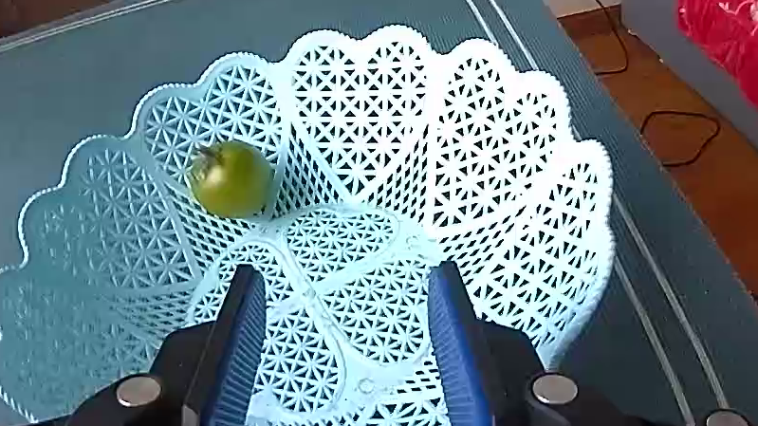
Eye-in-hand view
I'm curious how wide the green tomato is. Report lengths in millimeters. Tell me briefly. -> Best guess: 38 mm.
Say how far the pale blue lattice basket at x=448, y=112 is from the green tomato at x=231, y=176. Report lengths in millimeters. Tell me briefly. -> Roughly 94 mm in a straight line.
